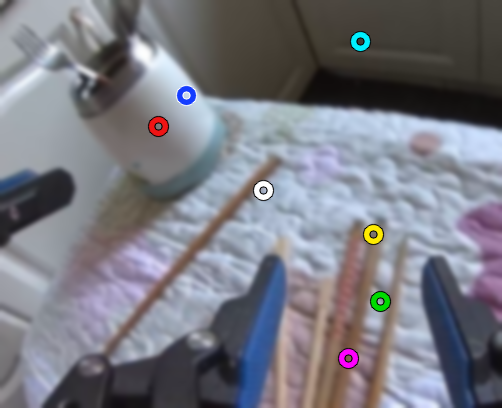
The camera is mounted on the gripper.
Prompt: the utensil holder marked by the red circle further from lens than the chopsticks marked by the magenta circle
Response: Yes

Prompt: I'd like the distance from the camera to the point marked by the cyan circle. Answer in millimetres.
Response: 879 millimetres

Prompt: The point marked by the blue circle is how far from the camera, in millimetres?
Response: 310 millimetres

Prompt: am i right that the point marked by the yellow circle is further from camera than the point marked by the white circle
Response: No

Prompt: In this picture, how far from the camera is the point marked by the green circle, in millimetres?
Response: 224 millimetres

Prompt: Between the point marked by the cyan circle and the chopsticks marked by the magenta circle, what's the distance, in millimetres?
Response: 862 millimetres

